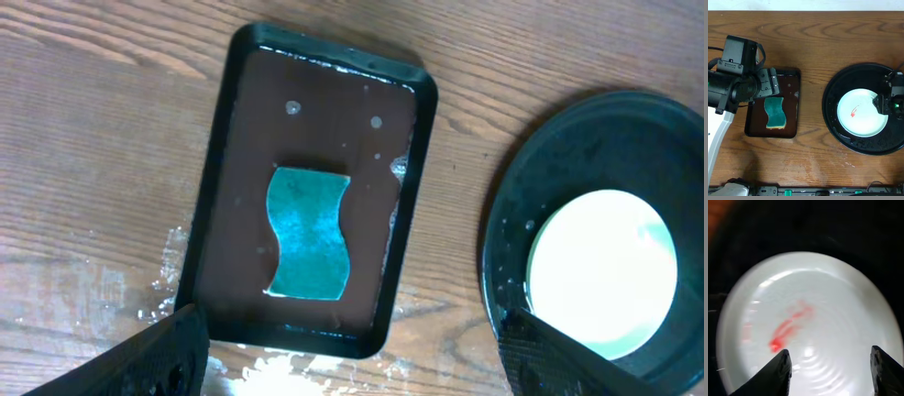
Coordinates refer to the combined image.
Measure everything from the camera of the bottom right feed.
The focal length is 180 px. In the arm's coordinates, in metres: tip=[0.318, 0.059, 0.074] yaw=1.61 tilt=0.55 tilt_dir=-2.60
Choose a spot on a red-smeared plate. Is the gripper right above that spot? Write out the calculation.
Red-smeared plate: pixel (810, 324)
Spot straight below the gripper: (847, 338)
Offset right in the image ≈ -0.038 m
Offset up in the image ≈ 0.010 m
Image right, in the arm's axes = (cos(yaw), sin(yaw)) = (cos(1.61), sin(1.61)) = (-0.039, 0.999)
Image up, in the arm's axes = (-sin(yaw), cos(yaw)) = (-0.999, -0.039)
Move = offset right × image right + offset up × image up = -0.038 × (-0.039, 0.999) + 0.010 × (-0.999, -0.039) = (-0.009, -0.038) m
Target = tip + move = (0.318, 0.059) + (-0.009, -0.038) = (0.309, 0.021) m
Distance to move = √((-0.009)² + (-0.038)²) = 0.039 m
Lined up (within 0.02 m)? 0.039 ≥ 0.02, so no
